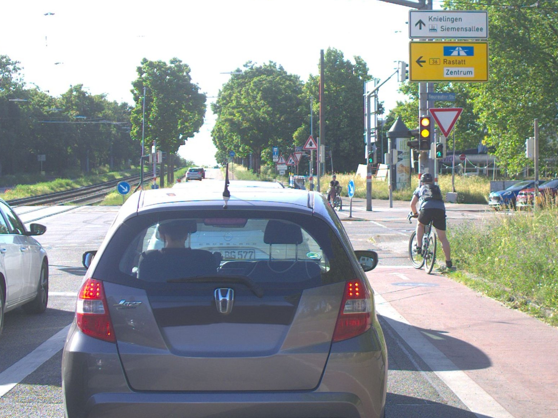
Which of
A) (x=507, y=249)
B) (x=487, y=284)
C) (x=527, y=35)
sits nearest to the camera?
(x=487, y=284)

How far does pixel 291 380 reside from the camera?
590cm

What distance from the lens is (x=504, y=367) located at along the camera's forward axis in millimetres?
10543

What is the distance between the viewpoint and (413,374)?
10179 mm

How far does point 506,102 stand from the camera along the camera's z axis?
77.0m

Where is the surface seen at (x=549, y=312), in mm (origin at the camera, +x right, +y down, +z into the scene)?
(3220, 1220, 14623)

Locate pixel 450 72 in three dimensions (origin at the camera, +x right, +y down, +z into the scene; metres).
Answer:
(4.19, -3.30, 29.91)

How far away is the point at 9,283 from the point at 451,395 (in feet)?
16.7

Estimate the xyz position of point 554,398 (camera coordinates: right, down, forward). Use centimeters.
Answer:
(203, 138, 903)

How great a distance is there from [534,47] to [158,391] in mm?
71204

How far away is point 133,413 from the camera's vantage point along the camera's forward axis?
592 centimetres

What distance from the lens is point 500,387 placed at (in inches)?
374

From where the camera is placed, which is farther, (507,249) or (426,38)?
(426,38)

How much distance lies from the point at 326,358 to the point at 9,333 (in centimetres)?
679

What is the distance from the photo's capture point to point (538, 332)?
1309 cm

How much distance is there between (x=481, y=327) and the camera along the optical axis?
13.5m

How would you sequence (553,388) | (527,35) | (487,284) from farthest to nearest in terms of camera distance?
(527,35) > (487,284) > (553,388)

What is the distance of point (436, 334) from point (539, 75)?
64.8 meters

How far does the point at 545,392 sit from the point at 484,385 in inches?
19.7

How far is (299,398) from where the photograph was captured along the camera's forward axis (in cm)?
590

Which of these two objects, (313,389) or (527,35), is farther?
(527,35)

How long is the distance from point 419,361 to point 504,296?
20.5 ft

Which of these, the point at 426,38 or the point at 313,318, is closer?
the point at 313,318
